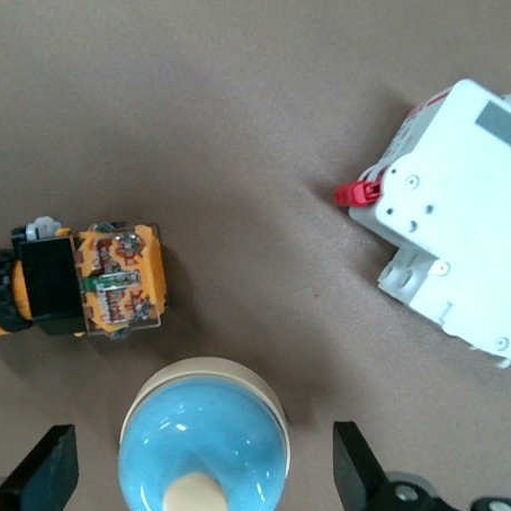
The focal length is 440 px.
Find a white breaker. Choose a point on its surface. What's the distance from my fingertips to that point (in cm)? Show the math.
Where the fingertips would meet: pixel (204, 430), depth: about 16.4 cm
White breaker: pixel (476, 190), depth: about 12.0 cm
Ahead = object depth - fingertip depth = 12.0 - 16.4 = -4.4 cm
Right of the fingertips: about 7.8 cm
Down from the fingertips: about -8.2 cm
Straight-line distance = sqrt(ahead^2 + right^2 + down^2) = sqrt((-4.4)^2 + 7.8^2 + (-8.2)^2) = 12.1 cm
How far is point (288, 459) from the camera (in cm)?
16.3
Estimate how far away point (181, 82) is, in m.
0.151
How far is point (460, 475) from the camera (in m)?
0.169
